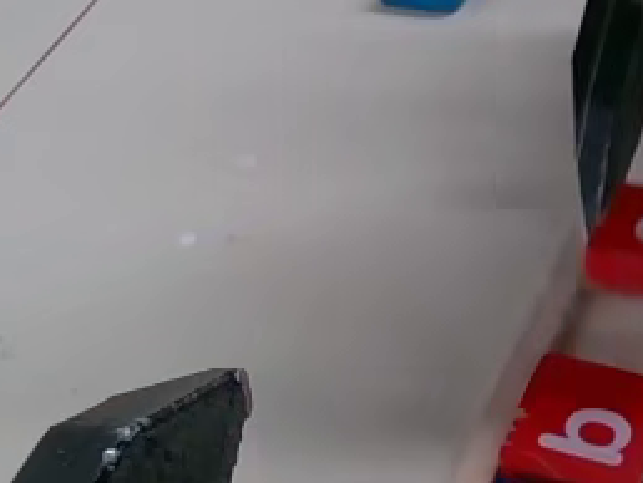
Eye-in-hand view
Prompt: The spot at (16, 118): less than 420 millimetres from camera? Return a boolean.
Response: true

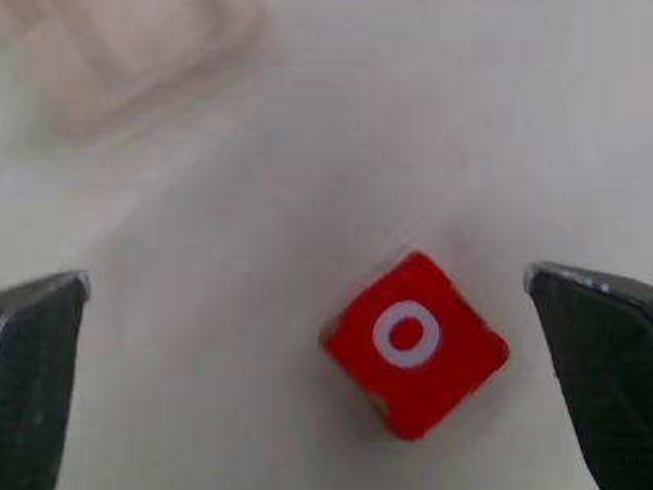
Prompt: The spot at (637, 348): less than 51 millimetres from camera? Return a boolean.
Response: false

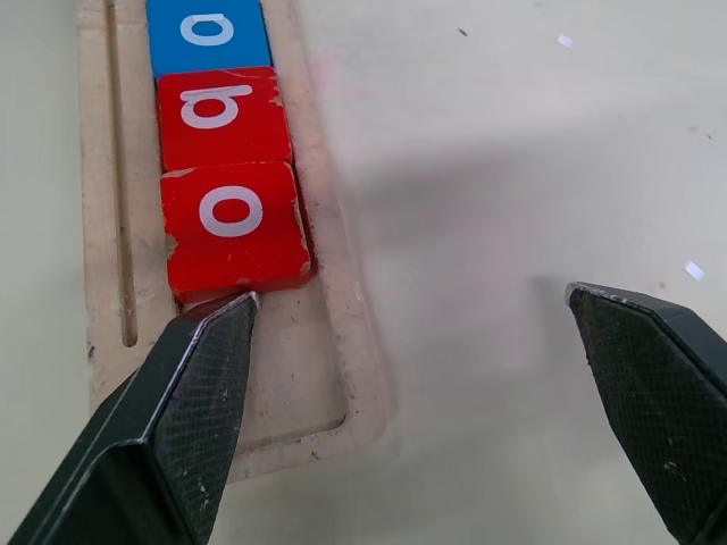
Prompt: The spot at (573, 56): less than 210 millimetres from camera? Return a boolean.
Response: true

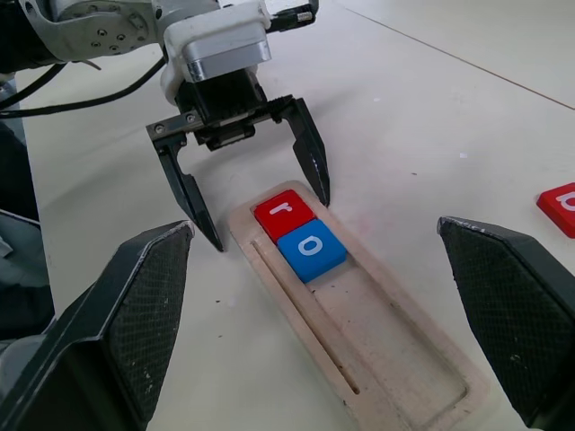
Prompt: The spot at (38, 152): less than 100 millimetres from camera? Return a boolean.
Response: false

